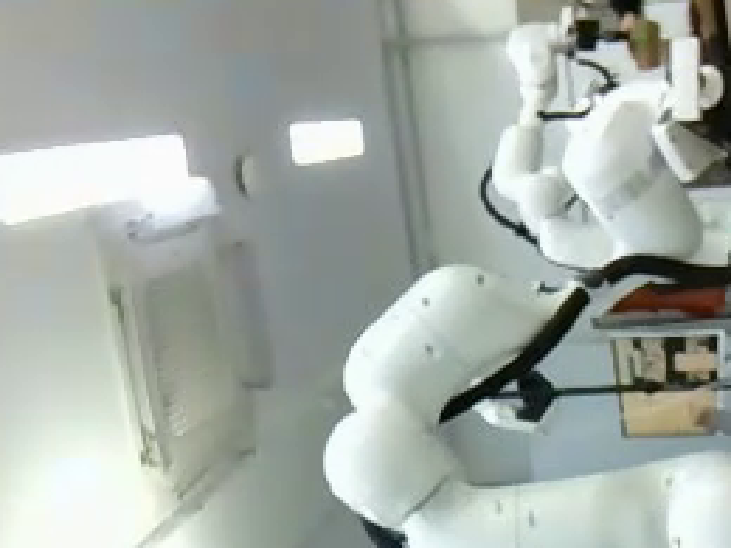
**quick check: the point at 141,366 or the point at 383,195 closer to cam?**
The point at 141,366, by the look of it.

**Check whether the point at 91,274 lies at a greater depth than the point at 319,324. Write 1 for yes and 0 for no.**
0

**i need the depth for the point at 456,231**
Roughly 6.36 metres from the viewpoint.

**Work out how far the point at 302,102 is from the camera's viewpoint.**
It's 4.66 metres away.

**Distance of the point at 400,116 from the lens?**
Roughly 6.18 metres.

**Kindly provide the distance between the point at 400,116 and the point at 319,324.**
~2.01 metres

